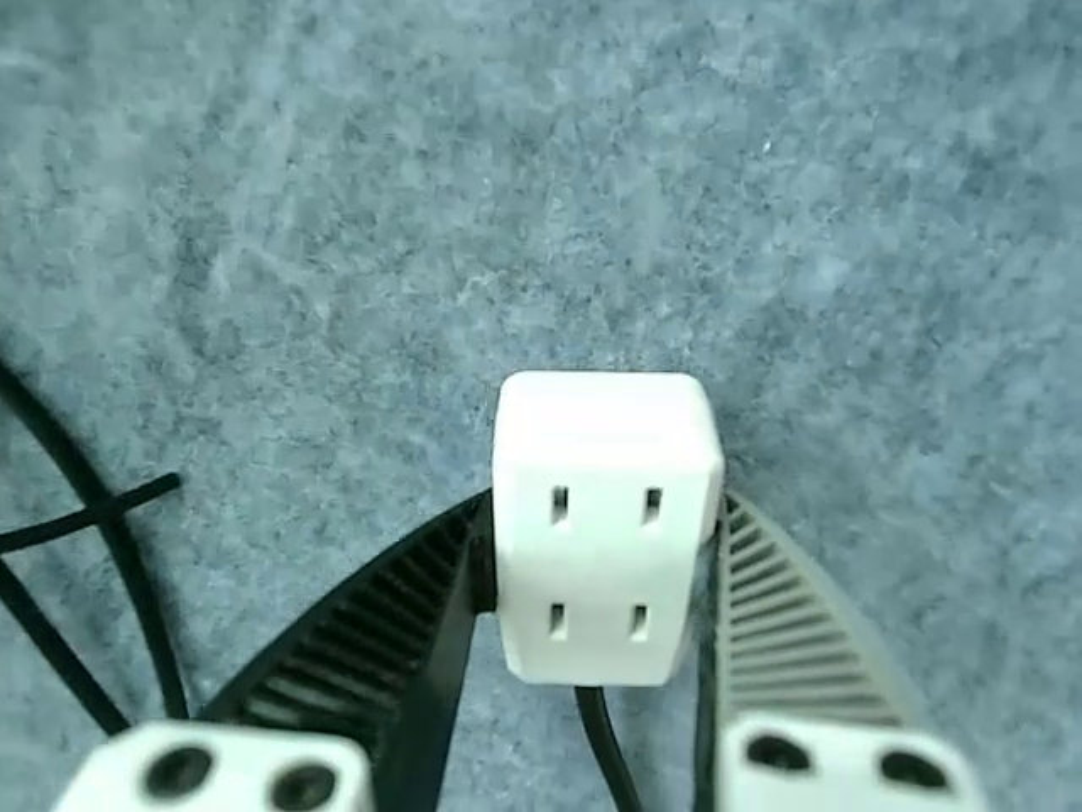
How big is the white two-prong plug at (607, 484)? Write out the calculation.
True size ~ 5.2 cm
Endpoints: (607, 373), (607, 684)
Size in the image = 684 - 373 = 311 px
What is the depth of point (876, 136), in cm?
11.4
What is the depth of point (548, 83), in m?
0.117
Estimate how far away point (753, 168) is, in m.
0.117
